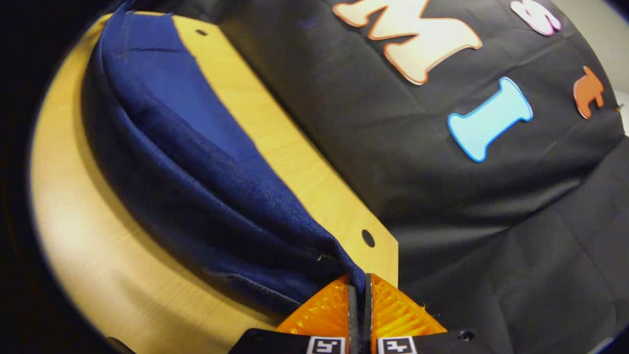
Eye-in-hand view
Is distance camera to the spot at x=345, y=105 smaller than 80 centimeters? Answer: Yes.
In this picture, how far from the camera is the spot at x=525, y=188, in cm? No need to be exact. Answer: 45 centimeters.
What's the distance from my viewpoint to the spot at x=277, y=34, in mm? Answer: 497 millimeters.
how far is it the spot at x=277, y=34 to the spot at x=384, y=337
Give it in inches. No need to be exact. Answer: 28 inches.
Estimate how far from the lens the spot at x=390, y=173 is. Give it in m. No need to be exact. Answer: 0.57 meters.
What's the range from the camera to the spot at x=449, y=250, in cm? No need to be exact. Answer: 59 centimeters.
